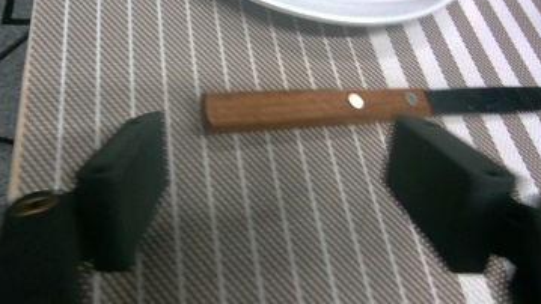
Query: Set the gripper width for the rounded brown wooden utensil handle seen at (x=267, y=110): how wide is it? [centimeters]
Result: 1.4 cm
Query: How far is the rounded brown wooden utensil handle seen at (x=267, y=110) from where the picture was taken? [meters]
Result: 0.122 m
